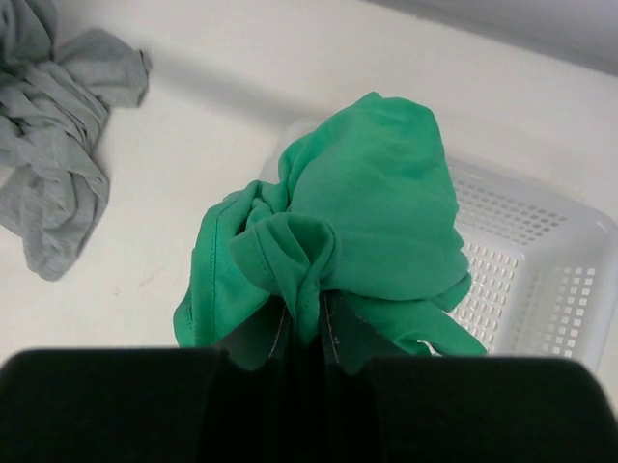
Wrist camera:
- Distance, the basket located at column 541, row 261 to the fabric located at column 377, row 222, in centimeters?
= 37.1
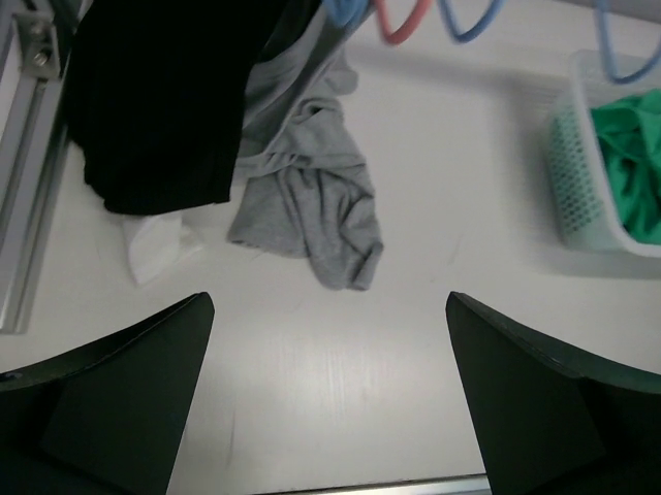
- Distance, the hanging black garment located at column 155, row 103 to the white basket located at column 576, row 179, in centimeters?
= 45.9
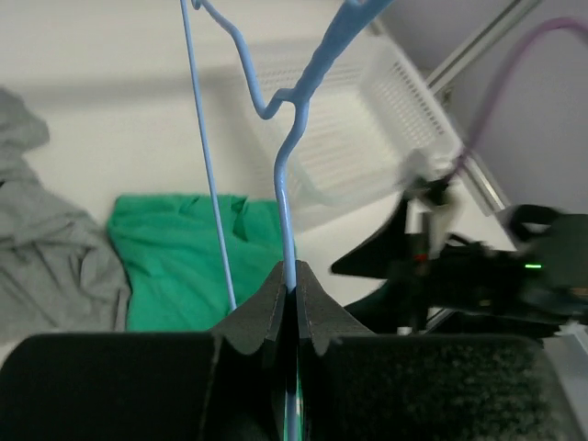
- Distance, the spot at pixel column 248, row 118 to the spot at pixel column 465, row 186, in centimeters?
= 47.8
